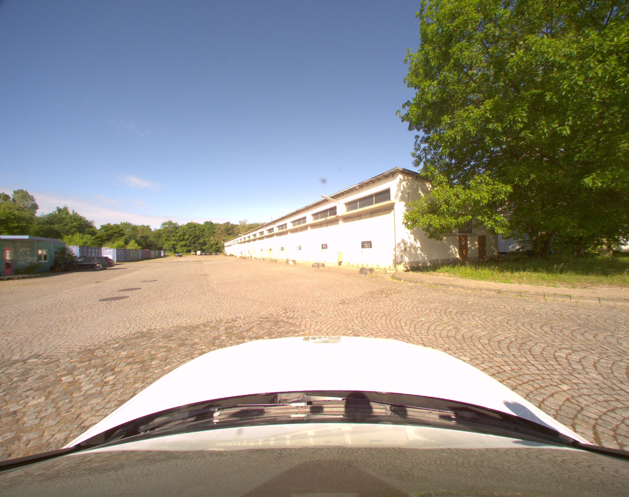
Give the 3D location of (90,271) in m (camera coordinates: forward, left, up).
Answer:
(23.65, 23.00, -2.39)

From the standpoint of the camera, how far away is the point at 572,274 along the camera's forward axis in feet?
28.2

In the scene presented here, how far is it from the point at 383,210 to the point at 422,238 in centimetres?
285

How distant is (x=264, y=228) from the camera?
40049 mm

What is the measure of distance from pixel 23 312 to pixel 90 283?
29.2 ft

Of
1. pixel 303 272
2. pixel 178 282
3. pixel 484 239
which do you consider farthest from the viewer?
pixel 484 239

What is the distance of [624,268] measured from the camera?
28.3ft

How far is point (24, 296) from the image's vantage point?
9718 millimetres

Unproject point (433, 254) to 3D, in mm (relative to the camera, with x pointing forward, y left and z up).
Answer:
(14132, -6902, -458)

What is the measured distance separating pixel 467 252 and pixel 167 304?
1673cm

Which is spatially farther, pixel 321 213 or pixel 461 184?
pixel 321 213

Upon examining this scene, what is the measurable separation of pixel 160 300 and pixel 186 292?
1.36 metres

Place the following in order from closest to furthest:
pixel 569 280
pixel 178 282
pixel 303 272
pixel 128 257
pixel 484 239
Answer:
pixel 569 280
pixel 178 282
pixel 303 272
pixel 484 239
pixel 128 257

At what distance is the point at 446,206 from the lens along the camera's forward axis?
890 cm

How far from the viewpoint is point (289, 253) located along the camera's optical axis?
29.6m

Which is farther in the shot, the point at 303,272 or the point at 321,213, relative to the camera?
the point at 321,213

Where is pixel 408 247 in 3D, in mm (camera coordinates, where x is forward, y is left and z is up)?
(13175, -4985, -9)

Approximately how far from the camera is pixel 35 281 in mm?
15142

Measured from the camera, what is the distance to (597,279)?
25.8 feet

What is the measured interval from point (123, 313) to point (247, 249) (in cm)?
5056

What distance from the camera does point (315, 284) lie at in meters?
10.3

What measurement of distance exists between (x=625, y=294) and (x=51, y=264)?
38.6 metres

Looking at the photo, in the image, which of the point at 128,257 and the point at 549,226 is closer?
the point at 549,226
